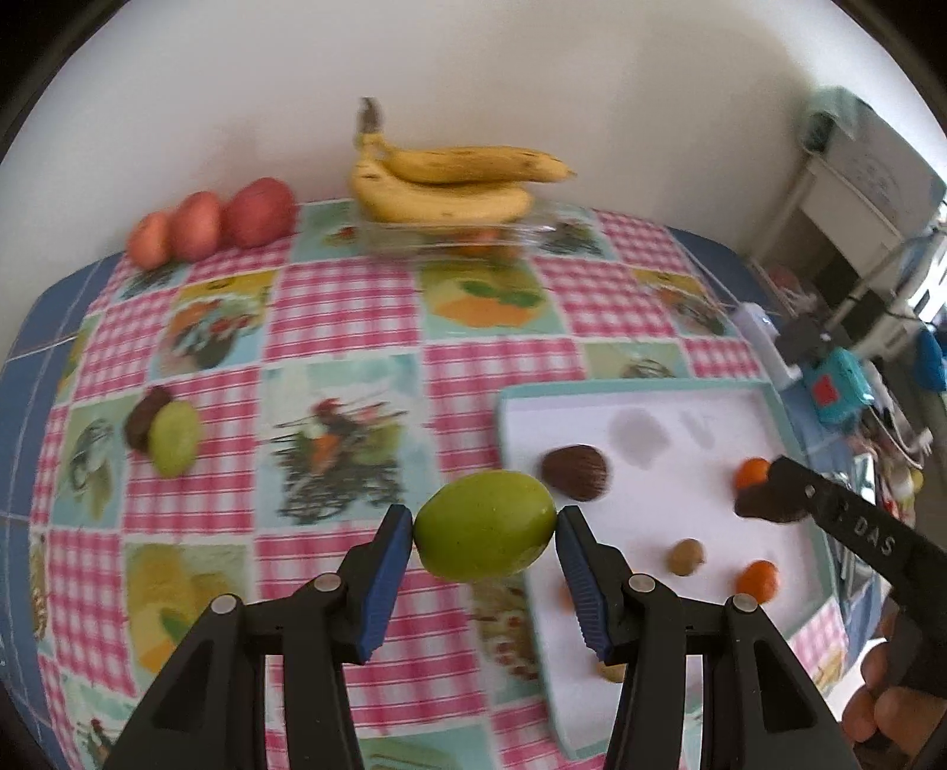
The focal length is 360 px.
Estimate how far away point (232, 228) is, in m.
0.271
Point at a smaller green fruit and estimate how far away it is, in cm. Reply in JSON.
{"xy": [176, 434], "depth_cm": 17.0}
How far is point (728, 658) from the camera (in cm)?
4.7
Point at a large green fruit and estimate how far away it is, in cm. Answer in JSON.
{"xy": [491, 522], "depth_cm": 10.5}
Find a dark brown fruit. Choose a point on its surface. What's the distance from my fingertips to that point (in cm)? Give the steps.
Where the fingertips would meet: pixel (478, 511), depth ≈ 13.1 cm
Dark brown fruit: pixel (577, 469), depth ≈ 21.0 cm
Forward = object depth − fingertip depth = 21.0 − 13.1 = 7.9 cm
Right of the fingertips ≈ 5.9 cm
Down from the fingertips ≈ -0.3 cm
Straight-line distance = √(forward² + right² + down²) = √(7.9² + 5.9² + (-0.3)²) = 9.9 cm
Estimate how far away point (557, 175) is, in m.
0.294
